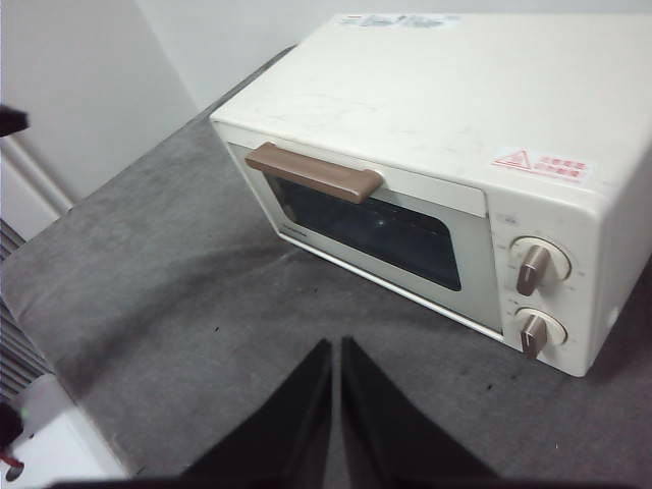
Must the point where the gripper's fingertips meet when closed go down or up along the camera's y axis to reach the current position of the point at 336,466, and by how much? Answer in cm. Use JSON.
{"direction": "down", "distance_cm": 15.7}

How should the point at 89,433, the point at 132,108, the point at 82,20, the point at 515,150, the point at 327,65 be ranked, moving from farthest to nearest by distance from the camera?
1. the point at 132,108
2. the point at 82,20
3. the point at 89,433
4. the point at 327,65
5. the point at 515,150

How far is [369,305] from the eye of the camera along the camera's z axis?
48.9 centimetres

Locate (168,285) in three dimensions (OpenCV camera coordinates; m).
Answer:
(-0.221, 0.057, 0.614)

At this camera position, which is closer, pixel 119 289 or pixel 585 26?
pixel 585 26

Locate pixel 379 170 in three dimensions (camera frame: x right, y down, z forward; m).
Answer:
(0.032, -0.052, 0.329)

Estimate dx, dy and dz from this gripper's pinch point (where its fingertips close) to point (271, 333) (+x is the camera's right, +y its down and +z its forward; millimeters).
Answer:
(-70, 70, 380)

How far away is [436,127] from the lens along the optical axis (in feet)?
1.053

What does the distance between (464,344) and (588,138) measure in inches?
8.77

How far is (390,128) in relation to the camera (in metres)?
0.339

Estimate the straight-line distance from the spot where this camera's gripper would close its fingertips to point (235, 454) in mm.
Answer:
54

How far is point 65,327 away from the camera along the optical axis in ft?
2.034

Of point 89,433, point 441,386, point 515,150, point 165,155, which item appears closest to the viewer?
point 515,150

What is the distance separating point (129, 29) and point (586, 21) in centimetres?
141.0

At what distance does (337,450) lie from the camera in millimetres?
395

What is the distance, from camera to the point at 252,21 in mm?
1091

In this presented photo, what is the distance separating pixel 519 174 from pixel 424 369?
0.221 m

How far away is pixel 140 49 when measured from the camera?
1444mm

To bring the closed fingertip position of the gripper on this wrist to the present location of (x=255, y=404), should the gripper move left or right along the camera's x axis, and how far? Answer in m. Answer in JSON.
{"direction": "left", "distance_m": 0.078}

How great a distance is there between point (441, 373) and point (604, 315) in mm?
147

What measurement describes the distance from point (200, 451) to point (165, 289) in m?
0.241

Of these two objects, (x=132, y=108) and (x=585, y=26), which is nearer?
(x=585, y=26)

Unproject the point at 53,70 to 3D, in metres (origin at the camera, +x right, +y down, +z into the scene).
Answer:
(-0.797, -0.490, 1.308)

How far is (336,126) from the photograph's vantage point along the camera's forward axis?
1.197 feet

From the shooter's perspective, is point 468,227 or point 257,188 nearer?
point 468,227

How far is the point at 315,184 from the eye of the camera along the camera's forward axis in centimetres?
35.6

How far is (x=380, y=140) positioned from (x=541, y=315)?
0.167m
